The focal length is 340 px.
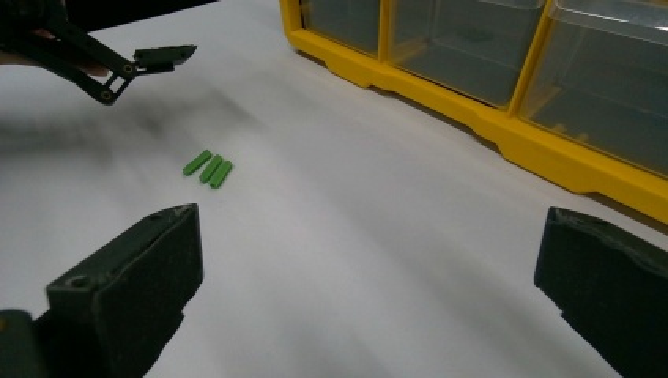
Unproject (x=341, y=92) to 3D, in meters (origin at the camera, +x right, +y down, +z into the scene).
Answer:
(0.007, -0.090, 0.317)

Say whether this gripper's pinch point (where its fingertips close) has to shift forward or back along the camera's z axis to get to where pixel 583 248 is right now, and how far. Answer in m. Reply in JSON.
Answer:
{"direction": "back", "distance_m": 0.035}

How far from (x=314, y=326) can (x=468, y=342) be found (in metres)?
0.07

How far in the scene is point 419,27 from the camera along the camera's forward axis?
25.5cm

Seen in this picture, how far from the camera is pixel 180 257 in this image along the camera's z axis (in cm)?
7.3

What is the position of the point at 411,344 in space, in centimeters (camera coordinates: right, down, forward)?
(3.5, 7.0, 15.4)

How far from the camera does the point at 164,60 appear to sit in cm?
23.3

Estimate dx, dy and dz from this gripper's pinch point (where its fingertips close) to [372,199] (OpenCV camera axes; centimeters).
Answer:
(1.6, 0.0, 10.6)

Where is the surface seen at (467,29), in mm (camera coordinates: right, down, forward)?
(89, -107, 228)

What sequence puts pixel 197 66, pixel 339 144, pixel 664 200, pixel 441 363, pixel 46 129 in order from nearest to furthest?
pixel 441 363
pixel 664 200
pixel 339 144
pixel 46 129
pixel 197 66

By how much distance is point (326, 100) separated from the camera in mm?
310

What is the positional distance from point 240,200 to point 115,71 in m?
0.12

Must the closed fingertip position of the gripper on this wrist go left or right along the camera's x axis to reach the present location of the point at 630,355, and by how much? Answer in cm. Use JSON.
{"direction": "right", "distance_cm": 5.1}

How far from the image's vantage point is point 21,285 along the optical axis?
0.627 ft

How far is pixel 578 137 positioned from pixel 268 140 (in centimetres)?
21.0

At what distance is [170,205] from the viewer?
0.744ft

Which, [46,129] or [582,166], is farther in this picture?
[46,129]

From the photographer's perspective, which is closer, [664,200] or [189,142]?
[664,200]

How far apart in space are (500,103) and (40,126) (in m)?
0.39

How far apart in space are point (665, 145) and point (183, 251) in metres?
0.23

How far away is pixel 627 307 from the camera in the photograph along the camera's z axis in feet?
0.23

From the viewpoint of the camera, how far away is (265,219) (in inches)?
8.40

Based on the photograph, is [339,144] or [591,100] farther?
[339,144]

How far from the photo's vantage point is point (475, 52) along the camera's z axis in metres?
0.23

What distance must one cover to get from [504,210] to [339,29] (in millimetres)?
226

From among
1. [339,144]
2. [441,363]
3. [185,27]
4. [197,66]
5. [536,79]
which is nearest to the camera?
[441,363]

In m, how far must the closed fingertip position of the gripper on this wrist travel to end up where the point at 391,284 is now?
0.08
